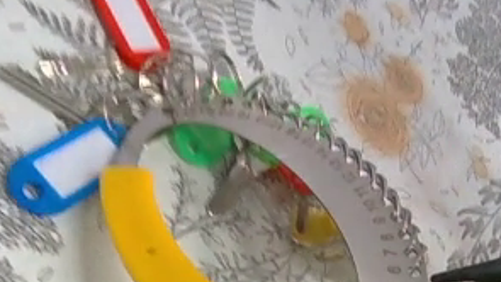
(1) Quick check: width of the blue-tagged key near 55,175?
Solution: 0.8 in
(2) Which has the larger distance to the camera, the red tag near 123,5 or the blue-tagged key near 55,175?
Solution: the red tag
